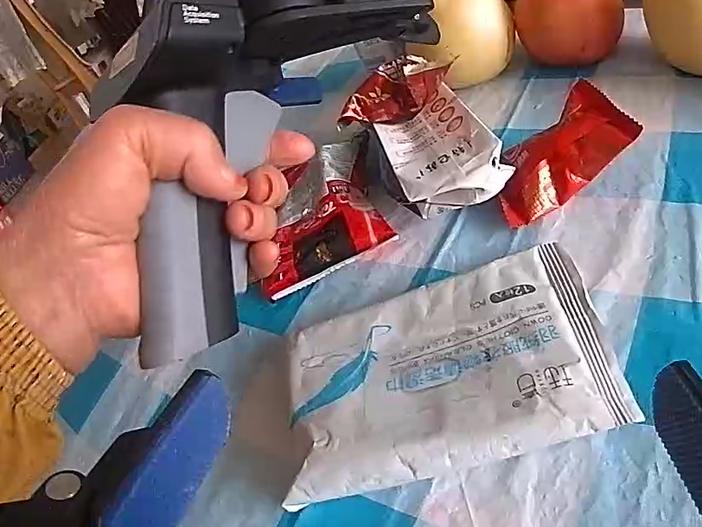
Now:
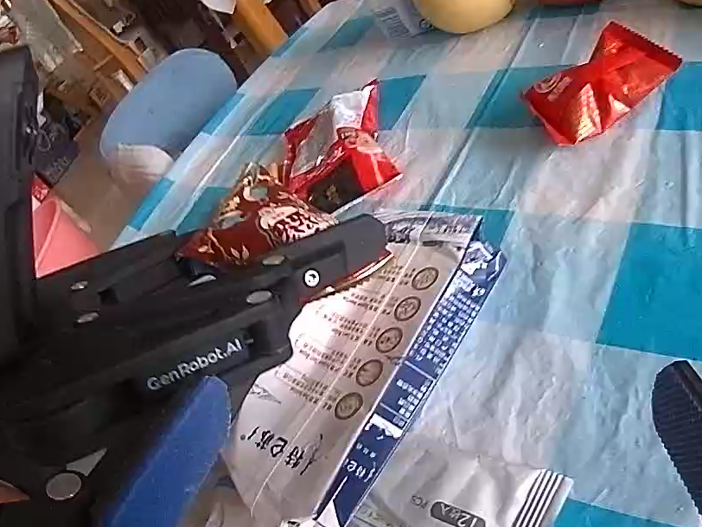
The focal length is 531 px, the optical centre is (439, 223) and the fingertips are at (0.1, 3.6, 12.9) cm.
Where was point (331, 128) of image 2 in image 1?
[321, 180]
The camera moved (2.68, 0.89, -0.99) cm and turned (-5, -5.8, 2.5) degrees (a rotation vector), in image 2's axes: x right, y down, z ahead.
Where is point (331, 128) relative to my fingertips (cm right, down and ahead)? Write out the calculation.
Match in image 1: (321, 180)
Lens distortion: small
With the camera's turn undone = (321, 180) rotated by (5, 5.8, -2.5) degrees = (373, 138)
Disparity in x = 373 - 331 = 42 px
Pixels from centre = 373 - 439 = -66 px
Depth = (focal length * move right - pixels from centre * move ahead) / disparity = (531 * 2.68 - (-66) * (-0.99)) / 42 = (1423.08 - 65.34) / 42 = 1357.74 / 42 = 32.3 cm
Right of the camera ~ -6.7 cm
Down from the camera ~ -5.9 cm
From the fingertips = (right, down, depth) - fingertips = (-6.7, -5.9, 32.3) - (0.1, 3.6, 12.9) = (-6.8, -9.5, 19.4) cm
Between the fingers? no
